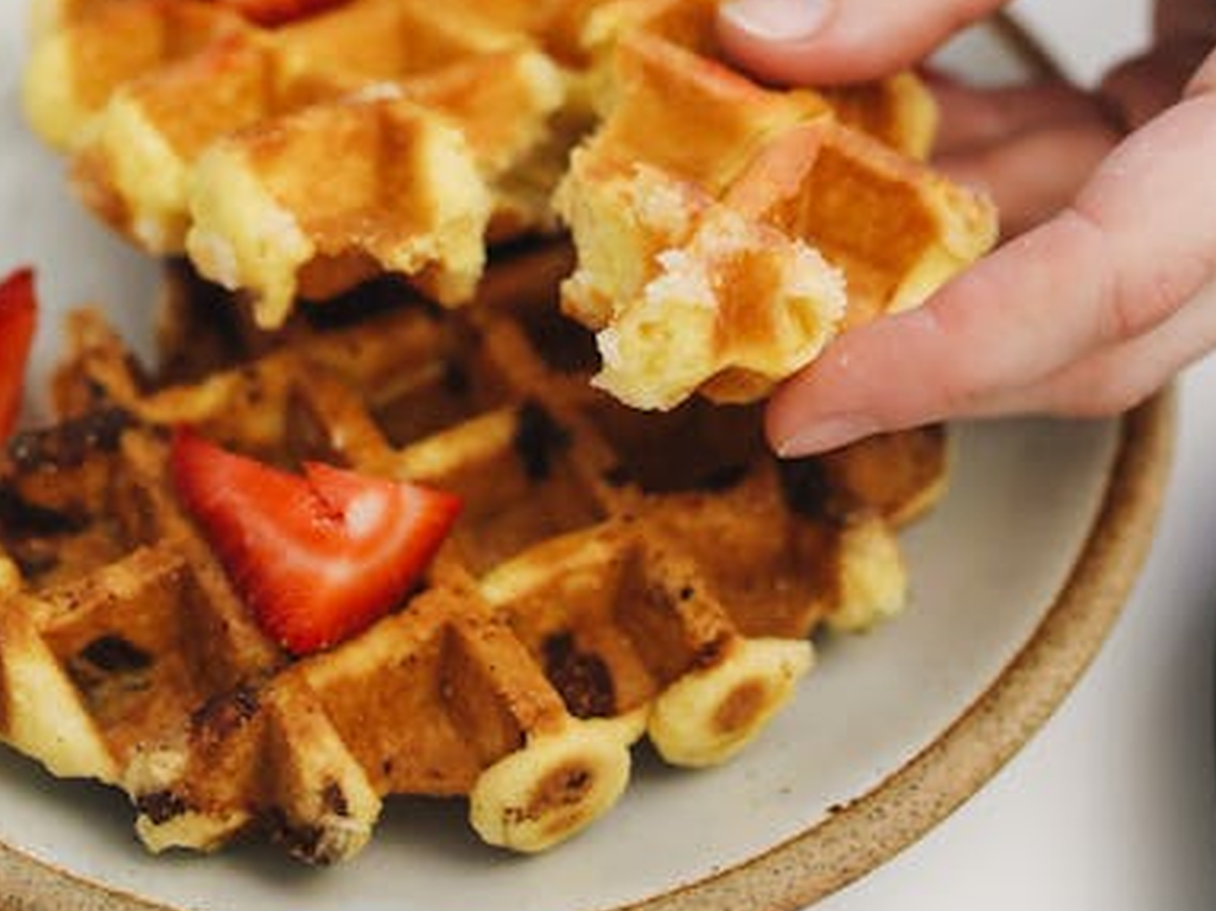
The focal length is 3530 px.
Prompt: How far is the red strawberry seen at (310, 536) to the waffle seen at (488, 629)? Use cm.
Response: 2.5

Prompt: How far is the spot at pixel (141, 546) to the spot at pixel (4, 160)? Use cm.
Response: 7.9

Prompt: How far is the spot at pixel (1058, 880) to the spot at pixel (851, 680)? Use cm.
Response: 3.5

